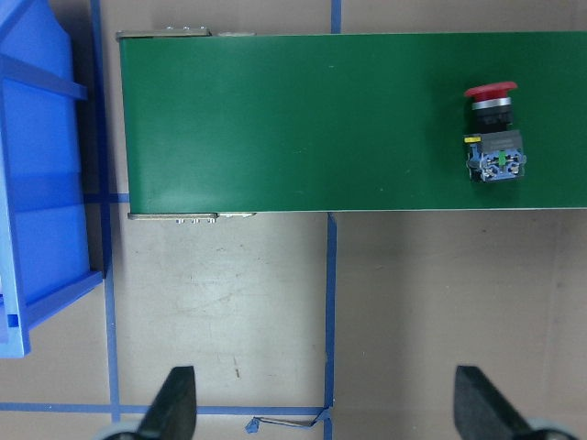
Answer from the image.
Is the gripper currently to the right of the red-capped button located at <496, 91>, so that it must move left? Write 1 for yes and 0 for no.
0
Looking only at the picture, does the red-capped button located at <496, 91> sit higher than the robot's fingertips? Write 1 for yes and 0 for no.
1
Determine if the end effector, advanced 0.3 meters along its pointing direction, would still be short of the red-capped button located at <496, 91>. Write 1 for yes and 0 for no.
0
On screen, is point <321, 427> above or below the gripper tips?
below
